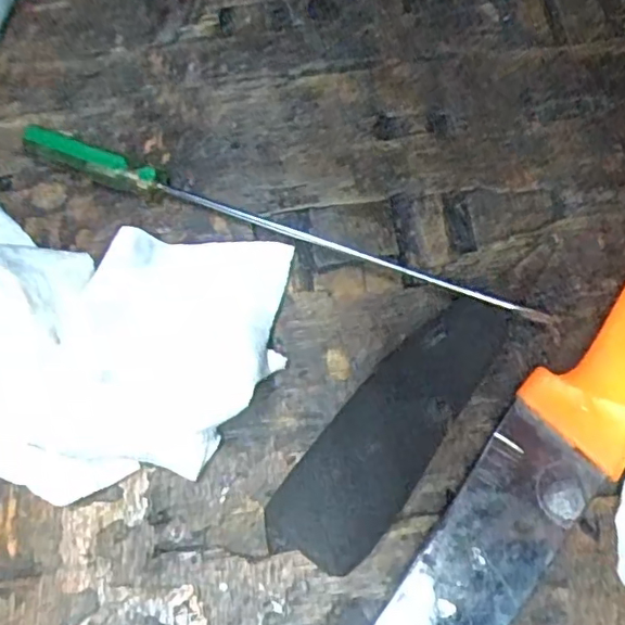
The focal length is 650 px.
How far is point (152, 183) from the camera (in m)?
0.227
